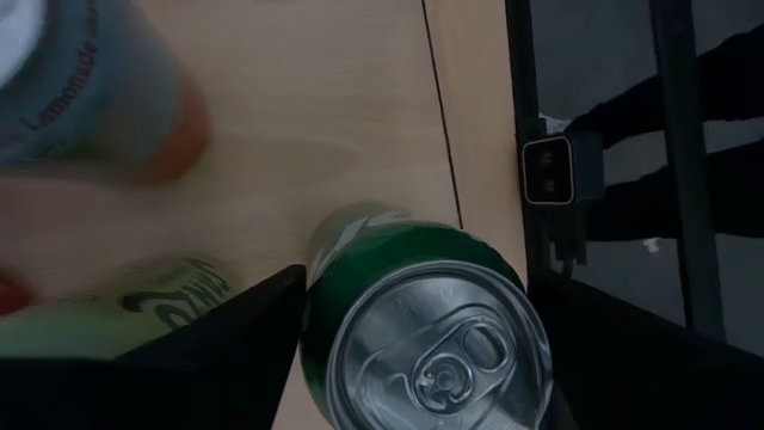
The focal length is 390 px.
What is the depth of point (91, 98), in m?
0.088
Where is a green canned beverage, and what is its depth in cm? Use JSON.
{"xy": [425, 346], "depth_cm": 9.0}
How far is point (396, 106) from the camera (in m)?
0.215
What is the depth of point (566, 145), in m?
0.235
